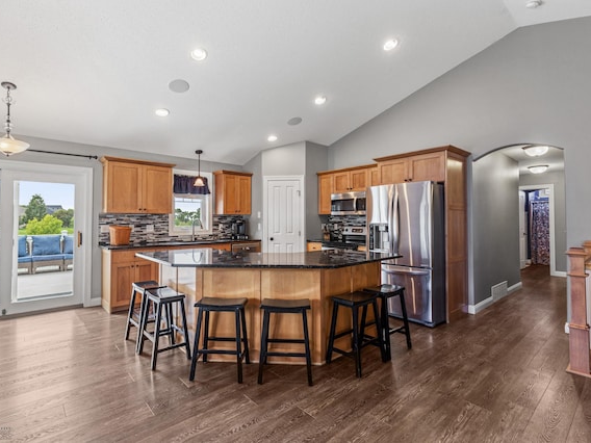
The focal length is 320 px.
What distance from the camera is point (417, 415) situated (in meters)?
2.20

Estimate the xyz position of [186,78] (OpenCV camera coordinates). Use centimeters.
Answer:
(-129, -170, 373)

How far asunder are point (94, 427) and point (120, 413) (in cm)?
18

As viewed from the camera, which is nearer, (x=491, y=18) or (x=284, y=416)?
(x=284, y=416)

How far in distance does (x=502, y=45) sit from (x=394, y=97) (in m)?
1.48

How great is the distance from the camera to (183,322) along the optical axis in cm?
303

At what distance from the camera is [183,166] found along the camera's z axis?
233 inches

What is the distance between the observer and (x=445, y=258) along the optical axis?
4.32m

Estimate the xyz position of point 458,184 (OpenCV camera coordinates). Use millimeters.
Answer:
(2286, -522, 4576)

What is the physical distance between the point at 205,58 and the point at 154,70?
0.59m

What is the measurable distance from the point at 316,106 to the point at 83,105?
3.19m

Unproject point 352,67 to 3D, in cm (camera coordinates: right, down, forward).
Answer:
(73, -200, 415)

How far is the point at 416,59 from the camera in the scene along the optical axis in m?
4.34

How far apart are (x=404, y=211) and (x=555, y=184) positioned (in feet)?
19.0

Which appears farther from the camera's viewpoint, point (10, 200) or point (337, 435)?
point (10, 200)

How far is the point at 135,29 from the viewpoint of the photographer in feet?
9.64

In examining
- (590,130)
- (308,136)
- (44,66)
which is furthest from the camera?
(308,136)

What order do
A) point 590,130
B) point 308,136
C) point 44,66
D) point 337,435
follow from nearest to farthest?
point 337,435 < point 44,66 < point 590,130 < point 308,136

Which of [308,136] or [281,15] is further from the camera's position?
[308,136]

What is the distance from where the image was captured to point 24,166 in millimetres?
4353

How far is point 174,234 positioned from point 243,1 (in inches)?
161

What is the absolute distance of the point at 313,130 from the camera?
577 centimetres

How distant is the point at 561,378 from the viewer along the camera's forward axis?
2.74 m
